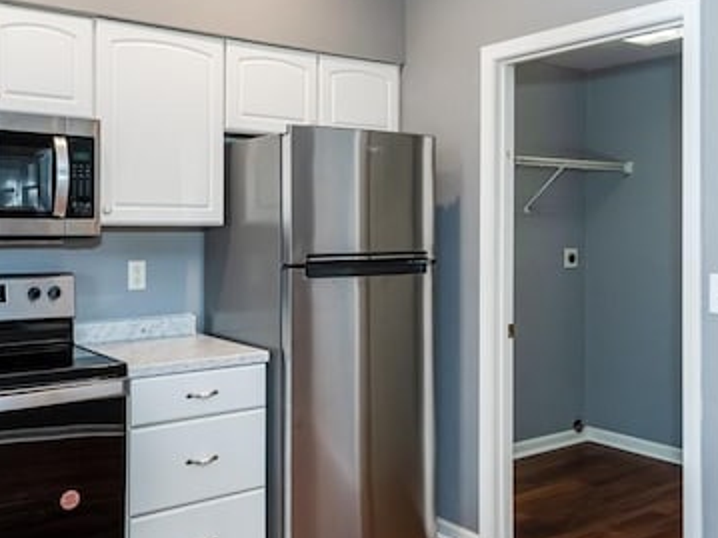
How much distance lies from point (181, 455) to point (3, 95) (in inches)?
53.9

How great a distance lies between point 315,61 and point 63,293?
1448 mm

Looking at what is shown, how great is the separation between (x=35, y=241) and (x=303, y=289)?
1006mm

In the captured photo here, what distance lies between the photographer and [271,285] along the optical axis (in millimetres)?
2775

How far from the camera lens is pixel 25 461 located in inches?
84.4

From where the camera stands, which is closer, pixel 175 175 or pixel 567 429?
pixel 175 175

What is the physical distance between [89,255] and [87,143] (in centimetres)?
53

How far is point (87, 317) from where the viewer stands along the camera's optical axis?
2.85 metres

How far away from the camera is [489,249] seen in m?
3.15

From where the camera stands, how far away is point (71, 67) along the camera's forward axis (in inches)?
102

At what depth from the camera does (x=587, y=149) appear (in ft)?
16.5

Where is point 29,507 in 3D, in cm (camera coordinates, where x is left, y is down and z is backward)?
(99, 71, -216)

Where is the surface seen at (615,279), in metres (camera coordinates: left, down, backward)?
(-1.62, 0.06, -4.91)

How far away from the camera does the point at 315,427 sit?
9.15 feet

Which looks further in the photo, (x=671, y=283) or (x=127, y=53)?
(x=671, y=283)

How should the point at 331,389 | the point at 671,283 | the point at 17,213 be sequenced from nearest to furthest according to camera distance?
the point at 17,213, the point at 331,389, the point at 671,283

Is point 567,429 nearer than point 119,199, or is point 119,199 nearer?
point 119,199

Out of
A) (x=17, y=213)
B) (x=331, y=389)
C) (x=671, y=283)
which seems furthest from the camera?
(x=671, y=283)

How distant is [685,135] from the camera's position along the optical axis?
2.48 meters

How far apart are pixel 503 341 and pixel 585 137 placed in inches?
93.2

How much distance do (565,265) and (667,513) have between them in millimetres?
1705

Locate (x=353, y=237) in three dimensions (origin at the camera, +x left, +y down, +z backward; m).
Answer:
(0.03, -0.12, -2.85)

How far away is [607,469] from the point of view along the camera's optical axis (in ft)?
14.7
